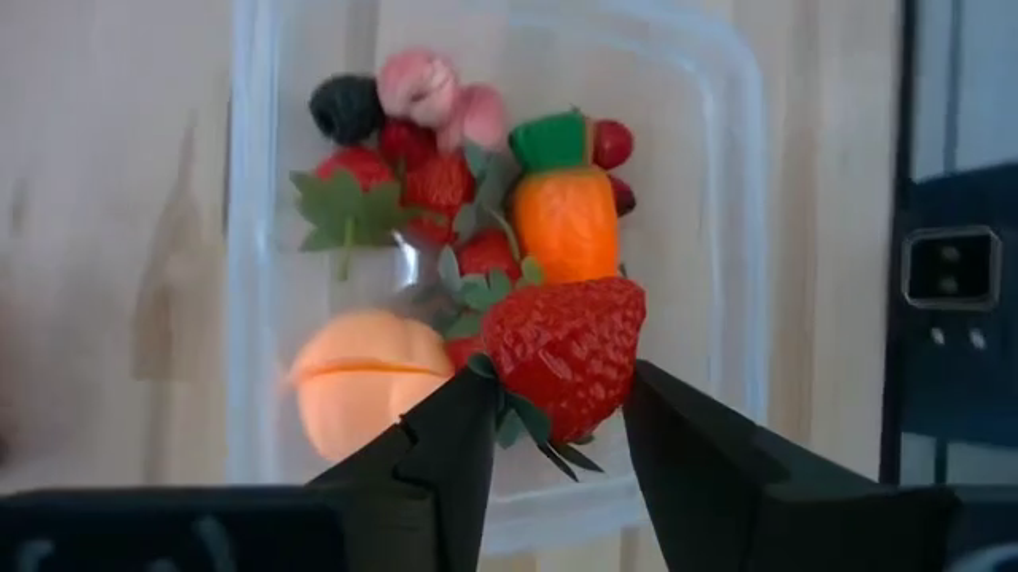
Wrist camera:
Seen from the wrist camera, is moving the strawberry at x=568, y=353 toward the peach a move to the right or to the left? left
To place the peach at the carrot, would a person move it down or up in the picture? up
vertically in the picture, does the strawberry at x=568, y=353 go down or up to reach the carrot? up
